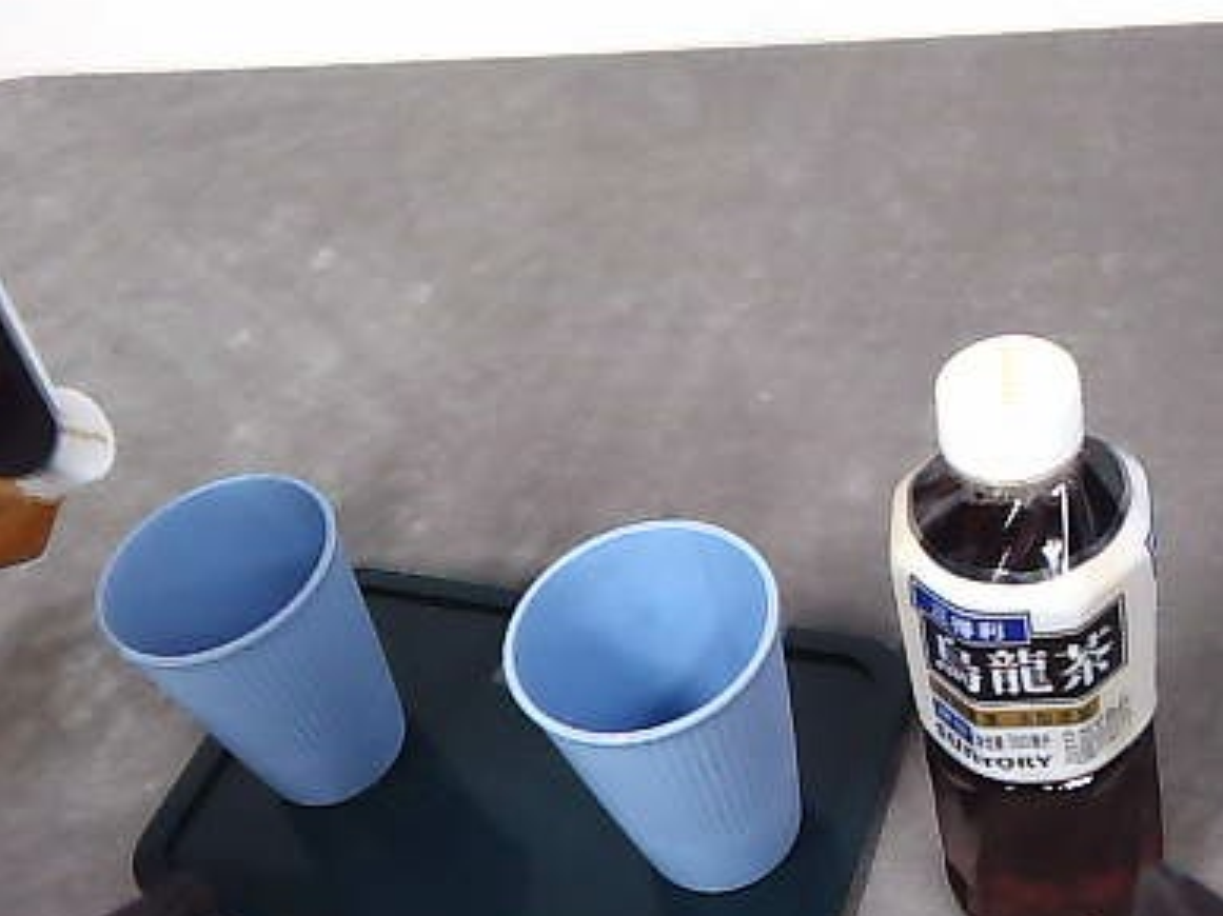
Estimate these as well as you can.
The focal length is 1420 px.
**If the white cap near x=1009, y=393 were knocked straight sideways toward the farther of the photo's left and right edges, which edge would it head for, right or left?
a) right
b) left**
b) left

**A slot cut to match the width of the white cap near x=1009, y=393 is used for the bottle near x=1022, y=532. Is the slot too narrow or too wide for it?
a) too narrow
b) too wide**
a) too narrow

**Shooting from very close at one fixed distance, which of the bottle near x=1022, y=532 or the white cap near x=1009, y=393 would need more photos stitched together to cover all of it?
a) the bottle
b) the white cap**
a) the bottle

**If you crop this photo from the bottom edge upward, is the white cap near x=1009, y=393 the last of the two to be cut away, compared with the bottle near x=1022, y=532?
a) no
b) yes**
b) yes

